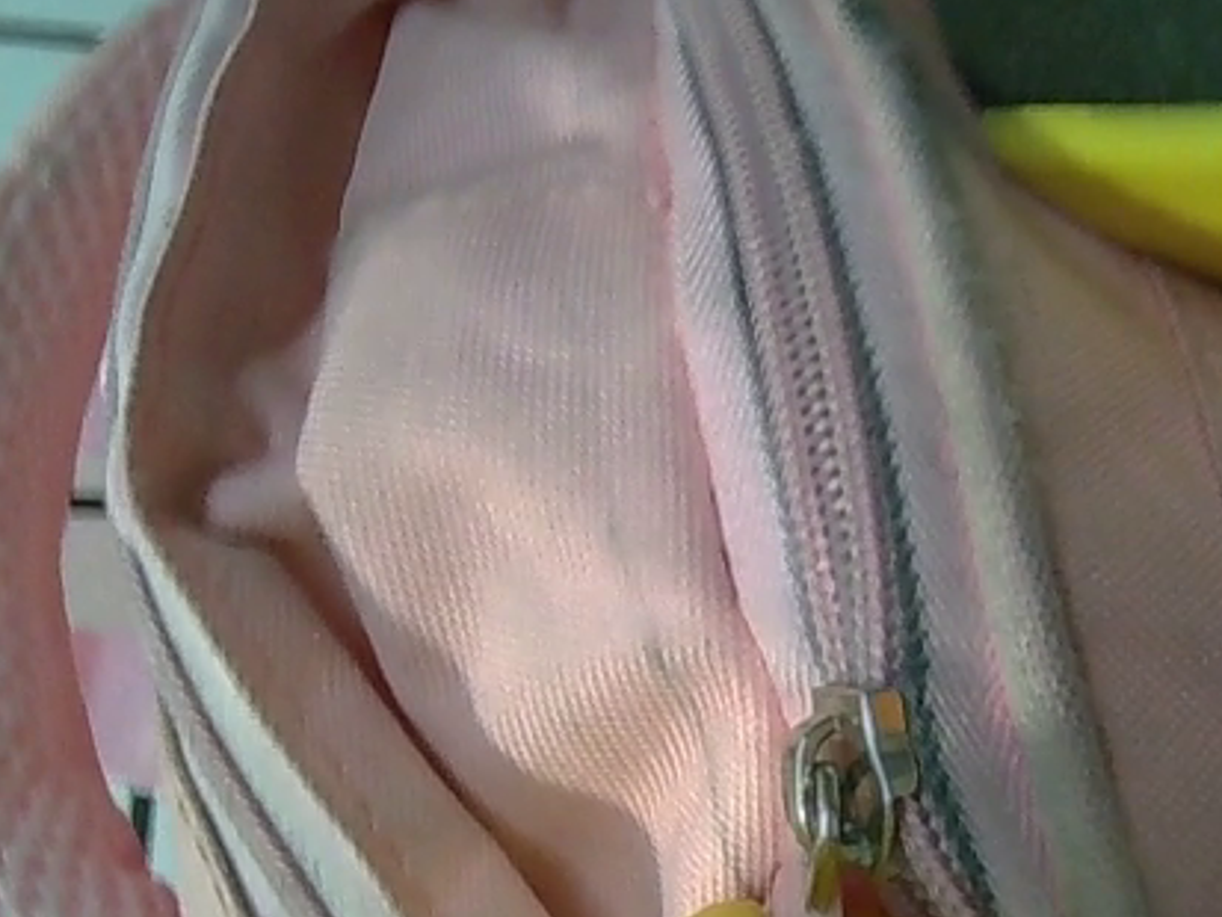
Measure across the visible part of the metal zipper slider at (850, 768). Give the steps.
Real size ~ 1.3 cm
Endpoints: (843, 686), (859, 869)
Size in pixels = sqrt((859 - 843)**2 + (869 - 686)**2) = 184 px
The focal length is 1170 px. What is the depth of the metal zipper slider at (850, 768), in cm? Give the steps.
Distance from the camera = focal length * real size / size in pixels = 1170 * 1.3 / 184 = 8.3 cm
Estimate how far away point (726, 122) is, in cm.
9.8
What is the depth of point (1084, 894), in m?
0.080
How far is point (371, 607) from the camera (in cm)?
10.9
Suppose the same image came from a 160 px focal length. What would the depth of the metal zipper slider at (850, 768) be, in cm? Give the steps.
Distance from the camera = focal length * real size / size in pixels = 160 * 1.3 / 184 = 1.1 cm
